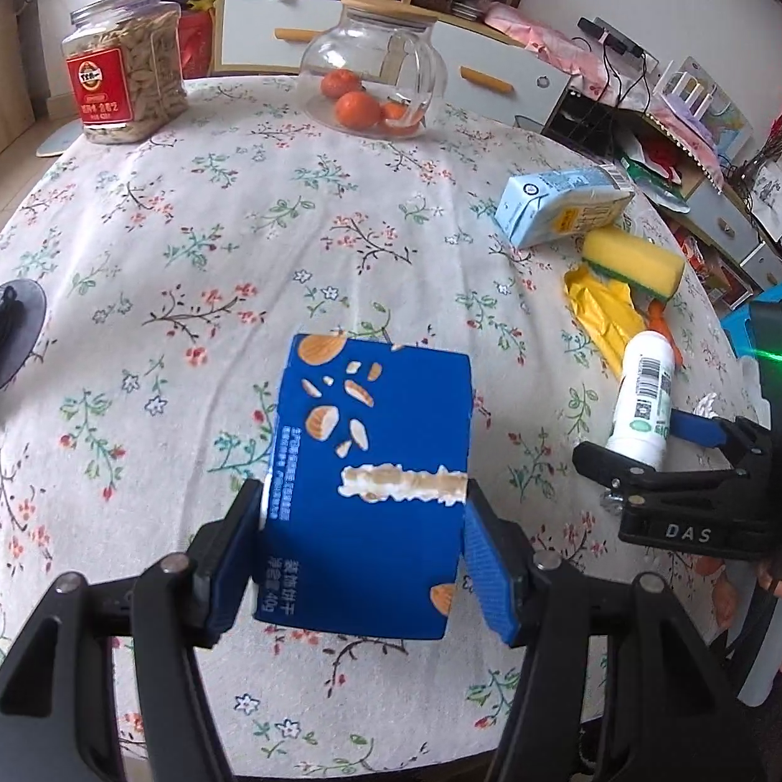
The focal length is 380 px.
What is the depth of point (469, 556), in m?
0.10
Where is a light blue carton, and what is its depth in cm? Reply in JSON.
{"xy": [540, 209], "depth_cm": 21.2}
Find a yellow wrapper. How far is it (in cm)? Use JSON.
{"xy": [602, 307], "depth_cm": 22.9}
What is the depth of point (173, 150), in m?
0.23
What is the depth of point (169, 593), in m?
0.06
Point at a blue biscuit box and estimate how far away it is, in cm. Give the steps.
Position in the image: (363, 501)
Opposite edges: (267, 475), (464, 500)
Span in the image = √((464 − 267)² + (500 − 475)²) = 199 px
Physical span ≈ 5.6 cm
Depth = focal length × physical span ÷ span in the image = 380 × 5.6 ÷ 199 = 10.7 cm
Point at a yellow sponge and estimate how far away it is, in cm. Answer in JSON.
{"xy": [612, 251], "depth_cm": 24.0}
